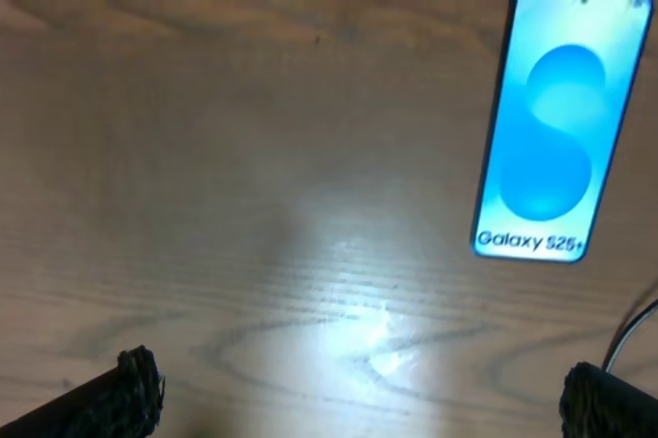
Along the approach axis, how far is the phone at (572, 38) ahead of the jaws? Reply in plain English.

The gripper's remaining advance to be level with the phone at (572, 38) is 18.7 centimetres.

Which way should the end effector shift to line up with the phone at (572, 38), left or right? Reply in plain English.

To grasp the phone at (572, 38), the jaws have to slide right.

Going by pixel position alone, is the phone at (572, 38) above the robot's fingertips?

Yes.

